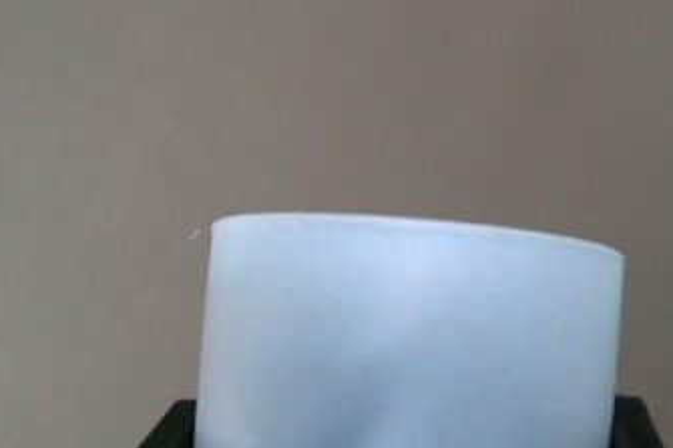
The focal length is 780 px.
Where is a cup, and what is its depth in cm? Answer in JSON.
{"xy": [408, 374], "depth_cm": 11.1}
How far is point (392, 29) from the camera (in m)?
0.538
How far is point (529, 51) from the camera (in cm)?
54.4
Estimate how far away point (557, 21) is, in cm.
53.9
